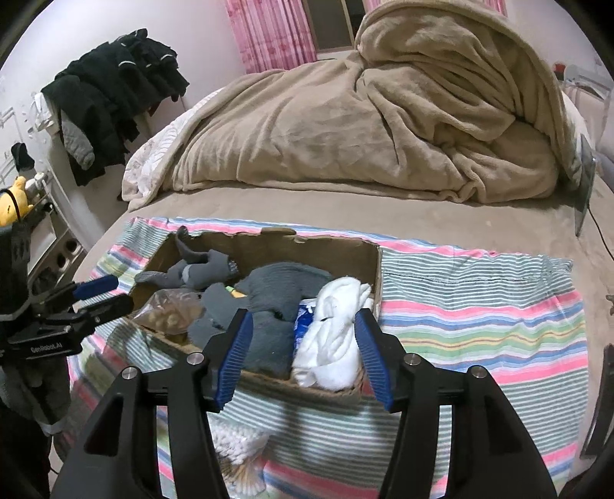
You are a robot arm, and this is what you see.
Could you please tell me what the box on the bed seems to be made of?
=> Brown cardboard
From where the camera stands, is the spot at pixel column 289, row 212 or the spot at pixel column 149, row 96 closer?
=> The spot at pixel column 289, row 212, it seems.
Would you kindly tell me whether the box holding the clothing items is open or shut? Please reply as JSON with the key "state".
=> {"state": "open"}
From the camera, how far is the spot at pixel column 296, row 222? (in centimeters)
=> Around 38.6 cm.
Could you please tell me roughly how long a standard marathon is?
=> A standard marathon is about 42.2 kilometres long.
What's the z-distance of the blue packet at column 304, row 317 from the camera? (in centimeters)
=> Its depth is about 19.8 cm.
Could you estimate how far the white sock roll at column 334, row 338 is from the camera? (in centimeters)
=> Close to 15.0 cm.
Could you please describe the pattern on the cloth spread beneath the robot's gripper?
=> It has colourful stripes, including pink, blue, green and white ones.
